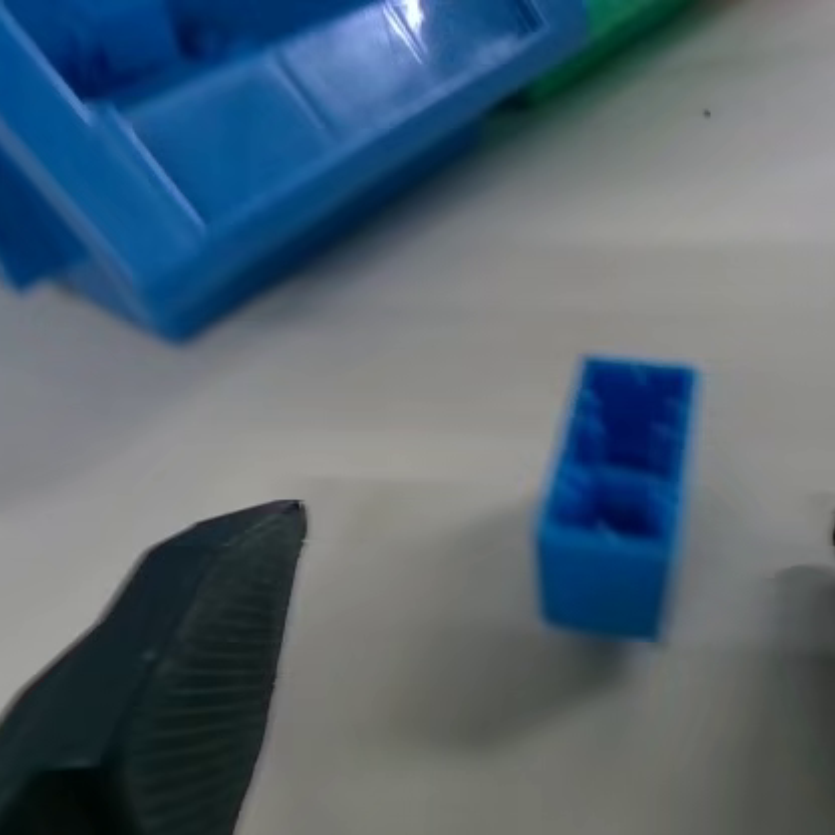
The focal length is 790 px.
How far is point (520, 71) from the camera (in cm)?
18.0
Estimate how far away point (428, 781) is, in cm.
9.5
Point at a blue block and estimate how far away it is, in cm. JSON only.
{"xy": [627, 522], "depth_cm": 9.9}
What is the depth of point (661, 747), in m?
0.10
